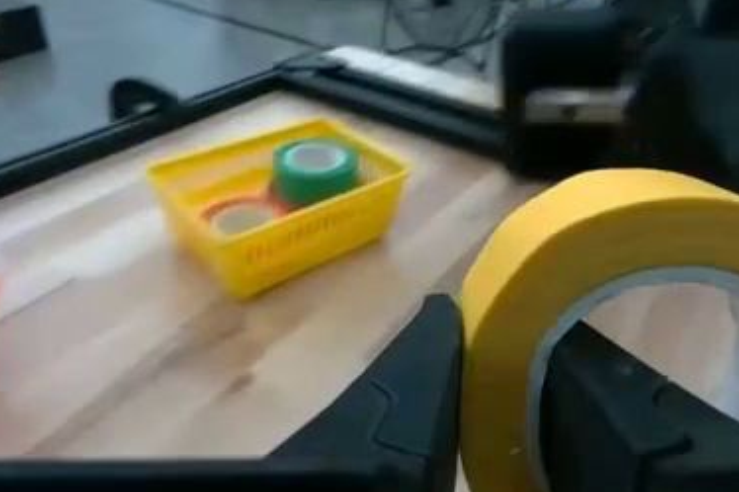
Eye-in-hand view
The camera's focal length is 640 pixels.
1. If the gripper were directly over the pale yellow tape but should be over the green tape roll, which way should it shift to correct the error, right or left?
Left
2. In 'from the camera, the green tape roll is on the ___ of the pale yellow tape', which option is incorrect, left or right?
Right
